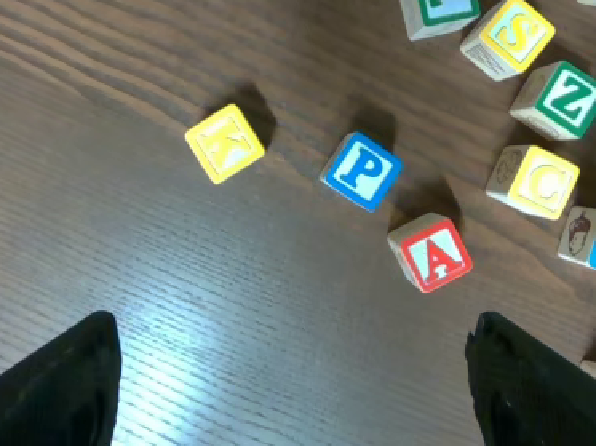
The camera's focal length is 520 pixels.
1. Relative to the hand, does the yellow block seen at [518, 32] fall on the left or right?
right
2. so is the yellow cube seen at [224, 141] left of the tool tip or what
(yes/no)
yes
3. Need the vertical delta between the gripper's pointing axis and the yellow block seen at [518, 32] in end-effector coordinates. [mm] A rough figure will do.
up 14 mm
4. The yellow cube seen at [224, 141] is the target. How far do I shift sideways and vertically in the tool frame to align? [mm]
left 32 mm, down 34 mm
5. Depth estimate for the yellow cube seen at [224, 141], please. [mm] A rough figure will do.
around 258 mm
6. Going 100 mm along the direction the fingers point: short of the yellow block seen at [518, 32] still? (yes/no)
yes
